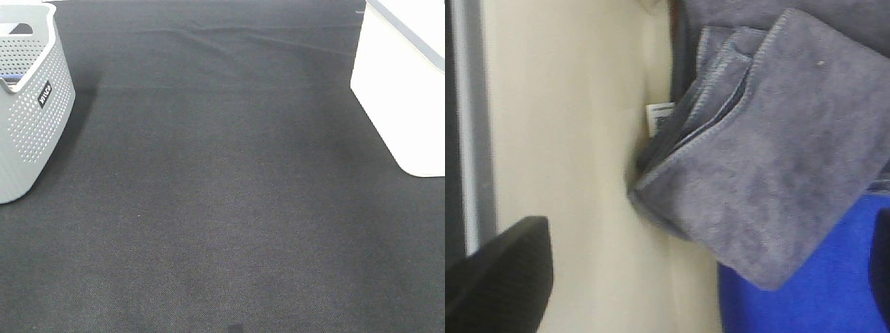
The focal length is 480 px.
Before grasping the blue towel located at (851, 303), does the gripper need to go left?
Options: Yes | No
No
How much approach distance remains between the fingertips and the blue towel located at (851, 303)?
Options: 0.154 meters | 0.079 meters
0.154 meters
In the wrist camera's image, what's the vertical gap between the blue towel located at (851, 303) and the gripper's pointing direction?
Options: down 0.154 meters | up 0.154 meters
down 0.154 meters
